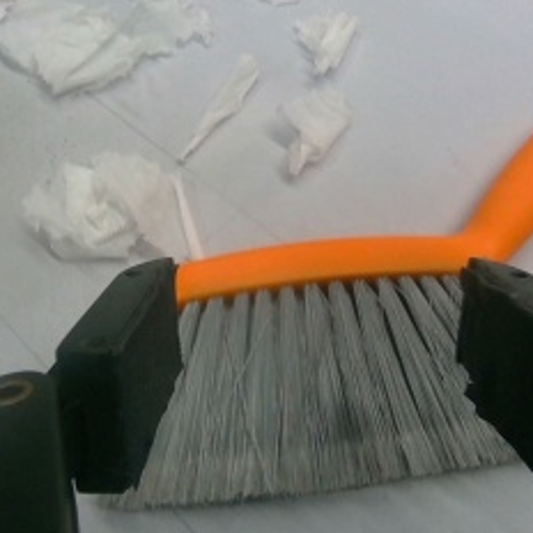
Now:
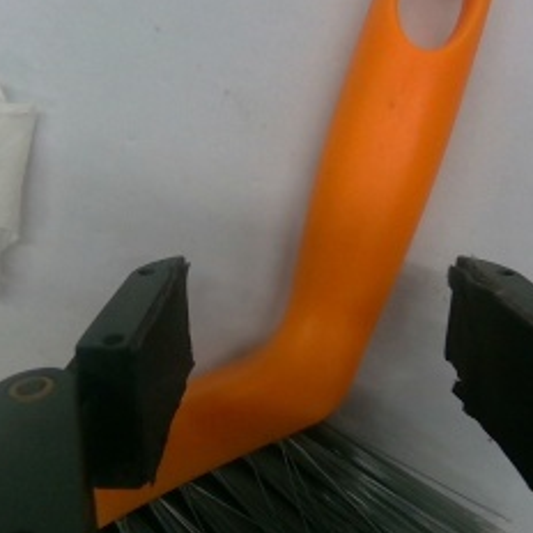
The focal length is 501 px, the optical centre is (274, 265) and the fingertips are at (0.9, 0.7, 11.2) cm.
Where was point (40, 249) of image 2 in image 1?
[326, 170]
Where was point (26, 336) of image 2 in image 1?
[295, 206]
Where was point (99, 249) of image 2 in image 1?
[357, 183]
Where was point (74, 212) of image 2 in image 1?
[350, 165]
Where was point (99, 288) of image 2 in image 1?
[349, 200]
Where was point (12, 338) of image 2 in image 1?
[287, 204]
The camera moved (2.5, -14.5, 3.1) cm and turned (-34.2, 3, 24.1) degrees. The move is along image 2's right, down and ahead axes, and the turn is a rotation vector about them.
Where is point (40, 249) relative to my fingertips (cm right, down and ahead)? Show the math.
In image 1: (326, 170)
Lens distortion: small
Corrected for the turn = (326, 170) rotated by (34.2, -3, -24.1) degrees = (174, -237)
Parallax in y = -237 - 249 = -486 px
Pixels from centre = -237 - 265 = -502 px
Depth = (focal length * move down - pixels from centre * move ahead) / parallax = (501 * (-14.5) - (-502) * 3.1) / (-486) = (-7264.5 - (-1556.2)) / (-486) = -5708.3 / (-486) = 11.7 cm
Right of the camera = (x - centre x) * depth / focal length = (40 - 274) * 11.7 / 501 = -5.5 cm
Down from the camera = (y - centre y) * depth / focal length = (249 - 265) * 11.7 / 501 = -0.4 cm
Offset = (right, down, depth) - fingertips = (-5.5, -0.4, 11.7) - (0.9, 0.7, 11.2) = (-6.4, -1.1, 0.5) cm
Would closing now pinch that exact spot? no
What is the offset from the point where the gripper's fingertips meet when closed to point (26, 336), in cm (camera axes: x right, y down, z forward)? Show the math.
In image 1: (295, 206)
Lens distortion: small
Corrected for the turn = (295, 206) rotated by (34.2, -3, -24.1) degrees = (160, -156)
Parallax in y = -156 - 336 = -492 px
Pixels from centre = -156 - 265 = -421 px
Depth = (focal length * move down - pixels from centre * move ahead) / parallax = (501 * (-14.5) - (-421) * 3.1) / (-492) = (-7264.5 - (-1305.1)) / (-492) = -5959.4 / (-492) = 12.1 cm
Right of the camera = (x - centre x) * depth / focal length = (26 - 274) * 12.1 / 501 = -6.0 cm
Down from the camera = (y - centre y) * depth / focal length = (336 - 265) * 12.1 / 501 = 1.7 cm
Offset = (right, down, depth) - fingertips = (-6.0, 1.7, 12.1) - (0.9, 0.7, 11.2) = (-6.9, 1.0, 0.9) cm
Would closing now pinch that exact spot? no
